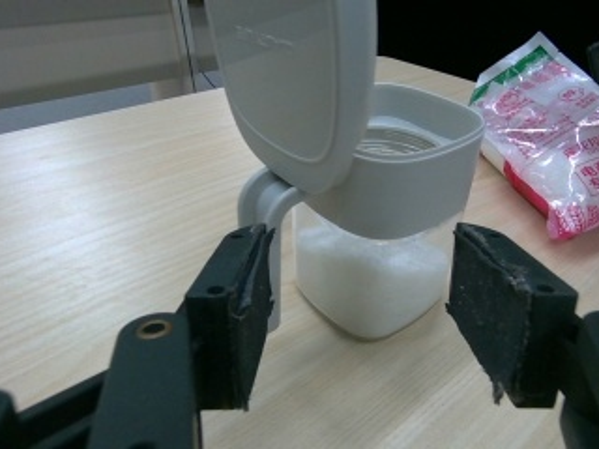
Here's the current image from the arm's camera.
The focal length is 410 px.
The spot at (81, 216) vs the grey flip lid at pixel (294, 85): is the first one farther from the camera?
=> yes
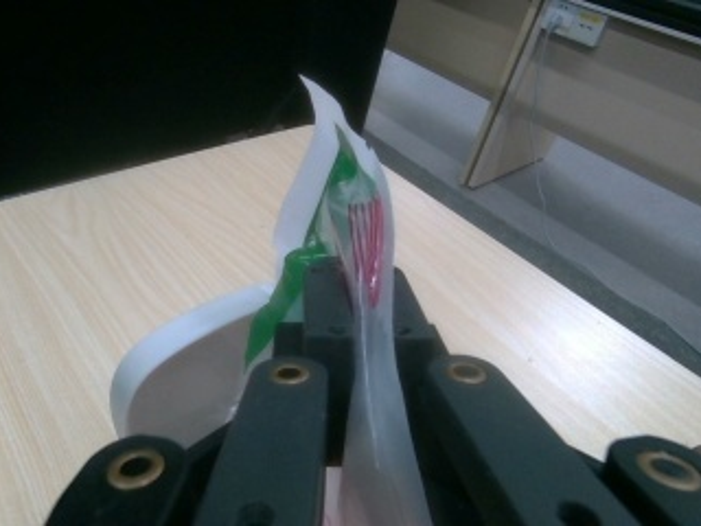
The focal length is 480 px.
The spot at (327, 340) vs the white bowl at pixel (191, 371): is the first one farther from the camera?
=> no
